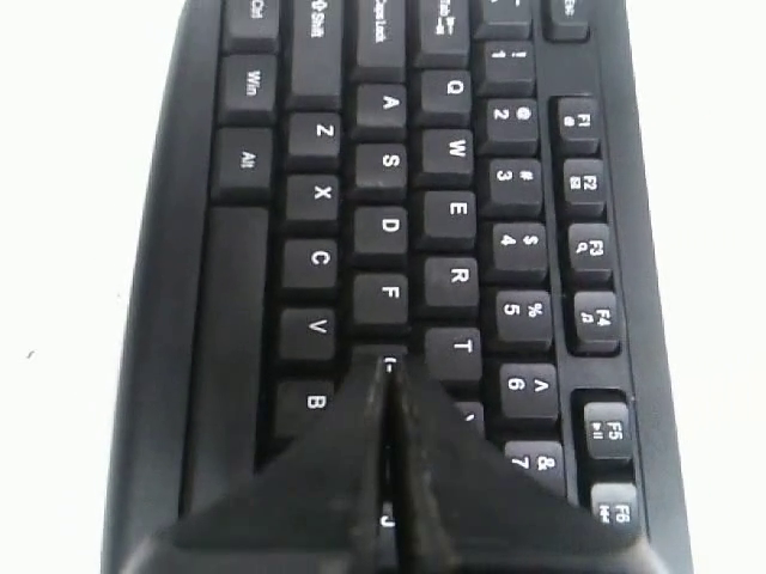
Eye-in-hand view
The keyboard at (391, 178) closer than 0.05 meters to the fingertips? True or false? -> False.
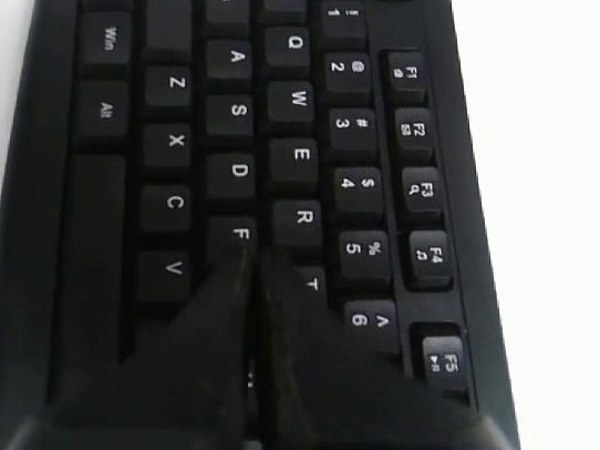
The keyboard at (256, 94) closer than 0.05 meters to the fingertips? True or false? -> False.
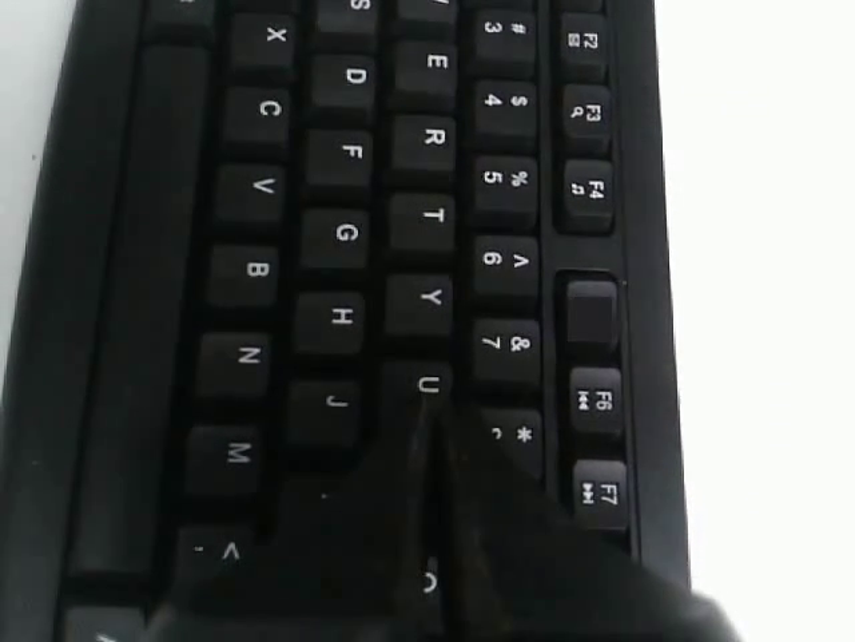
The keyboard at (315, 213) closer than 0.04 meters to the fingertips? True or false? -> False.
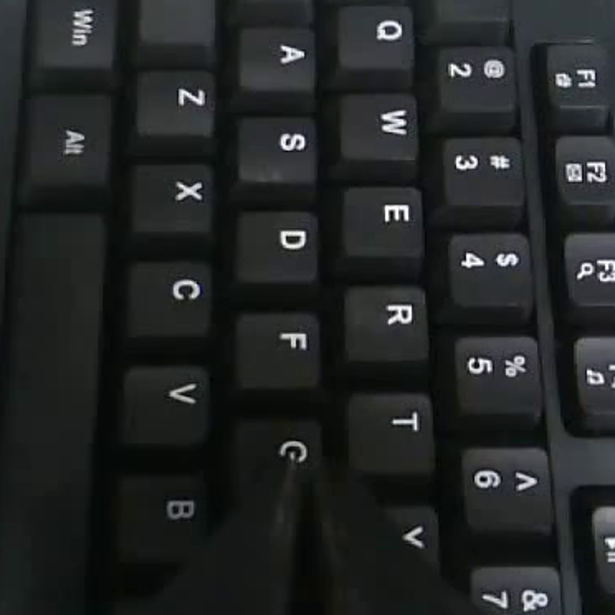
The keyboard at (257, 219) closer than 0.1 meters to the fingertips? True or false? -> True.
